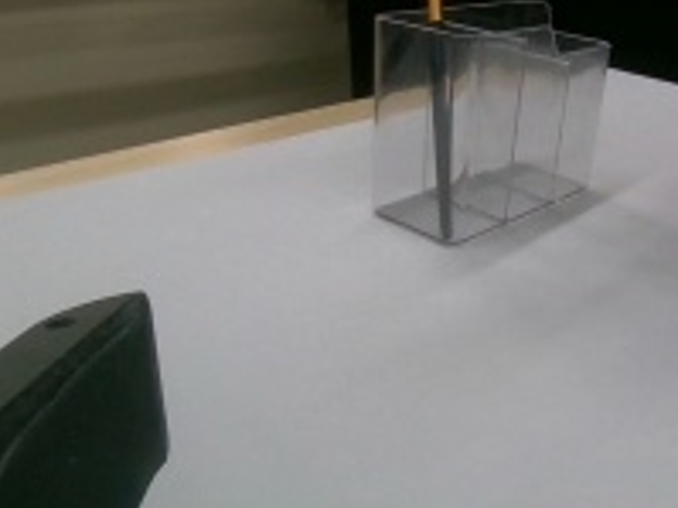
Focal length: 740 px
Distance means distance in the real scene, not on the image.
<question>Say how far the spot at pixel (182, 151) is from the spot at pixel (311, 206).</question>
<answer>0.167 m.</answer>
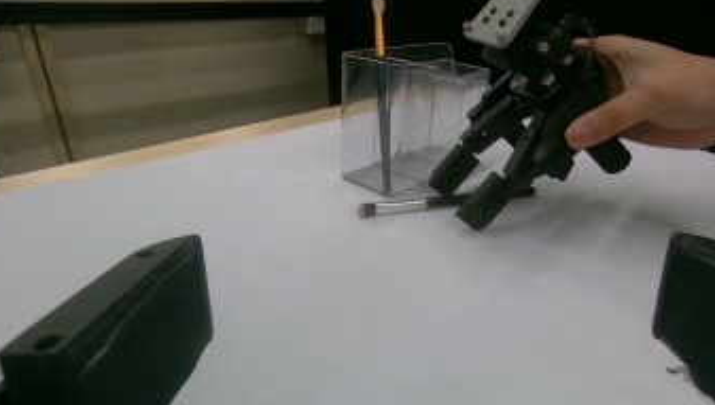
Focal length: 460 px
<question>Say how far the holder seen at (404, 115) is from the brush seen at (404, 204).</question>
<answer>0.064 m.</answer>
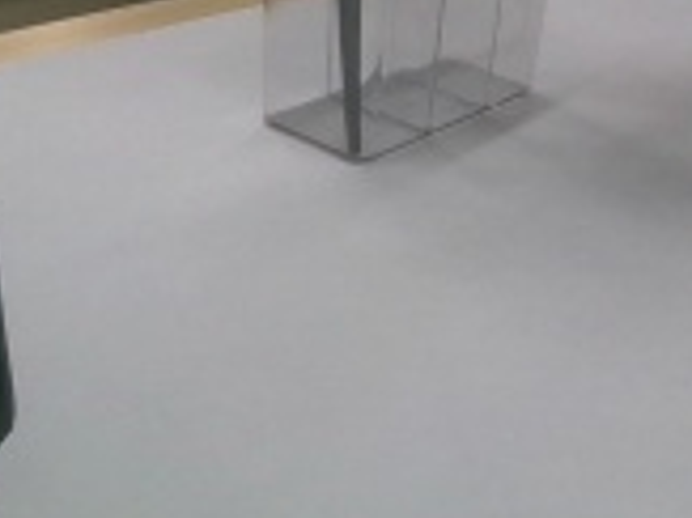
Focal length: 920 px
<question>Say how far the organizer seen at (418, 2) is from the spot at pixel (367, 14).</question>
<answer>0.025 m.</answer>
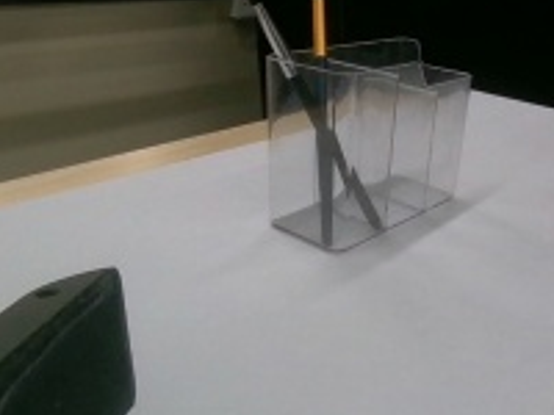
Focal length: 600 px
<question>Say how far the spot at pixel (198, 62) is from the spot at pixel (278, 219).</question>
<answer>1.619 m.</answer>
